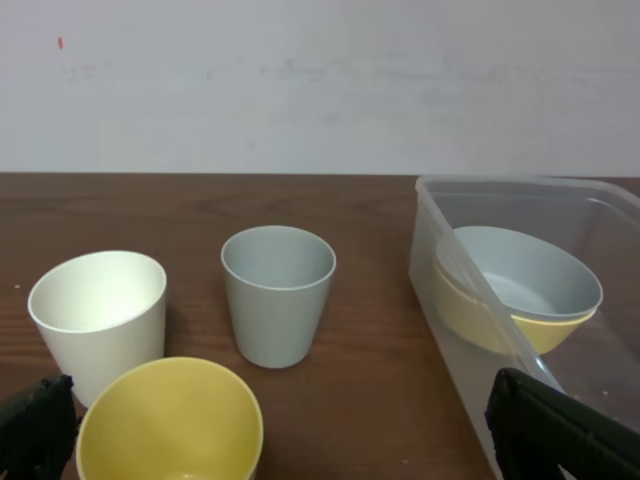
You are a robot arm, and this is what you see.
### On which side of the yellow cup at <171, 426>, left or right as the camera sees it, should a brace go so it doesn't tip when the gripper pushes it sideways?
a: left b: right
a

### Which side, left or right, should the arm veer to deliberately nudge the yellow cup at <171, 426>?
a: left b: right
a

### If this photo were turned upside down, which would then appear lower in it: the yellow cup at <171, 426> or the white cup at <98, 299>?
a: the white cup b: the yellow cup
a

